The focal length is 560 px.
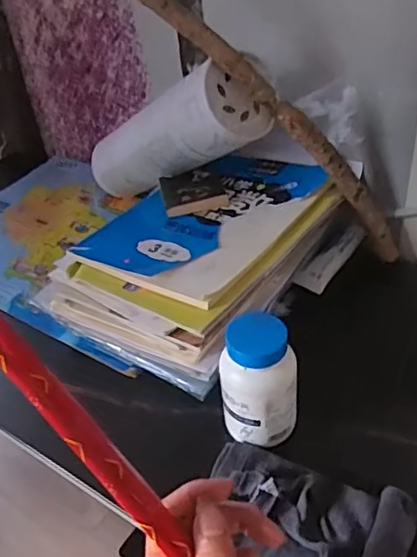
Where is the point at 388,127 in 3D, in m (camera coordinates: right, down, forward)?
(0.190, -0.160, 0.601)

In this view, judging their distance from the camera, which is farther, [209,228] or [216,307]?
[209,228]

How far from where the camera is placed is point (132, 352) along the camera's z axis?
536 millimetres

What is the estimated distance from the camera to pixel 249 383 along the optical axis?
17.31 inches

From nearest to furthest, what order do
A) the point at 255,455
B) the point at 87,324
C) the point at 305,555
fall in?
1. the point at 305,555
2. the point at 255,455
3. the point at 87,324

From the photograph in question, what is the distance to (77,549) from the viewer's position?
847 mm

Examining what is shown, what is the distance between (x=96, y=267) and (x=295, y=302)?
8.48 inches

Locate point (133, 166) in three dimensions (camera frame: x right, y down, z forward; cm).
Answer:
(-9.2, -13.8, 68.9)

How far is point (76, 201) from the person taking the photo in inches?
31.75

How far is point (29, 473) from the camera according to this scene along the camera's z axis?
0.99 m

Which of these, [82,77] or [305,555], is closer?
[305,555]

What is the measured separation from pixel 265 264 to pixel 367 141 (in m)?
0.20

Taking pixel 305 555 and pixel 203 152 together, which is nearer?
pixel 305 555

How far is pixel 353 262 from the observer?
649 millimetres

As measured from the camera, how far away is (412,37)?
53.3 centimetres

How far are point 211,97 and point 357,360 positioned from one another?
29.6 cm

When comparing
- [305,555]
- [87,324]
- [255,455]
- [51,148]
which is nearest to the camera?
[305,555]

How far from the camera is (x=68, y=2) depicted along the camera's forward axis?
0.74 metres

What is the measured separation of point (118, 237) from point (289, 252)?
6.96 inches

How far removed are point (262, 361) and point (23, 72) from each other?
672 millimetres

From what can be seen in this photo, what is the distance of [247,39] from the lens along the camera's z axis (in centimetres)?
64.3

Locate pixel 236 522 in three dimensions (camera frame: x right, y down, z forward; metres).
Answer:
(0.016, 0.140, 0.326)

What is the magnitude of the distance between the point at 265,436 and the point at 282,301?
17.9cm
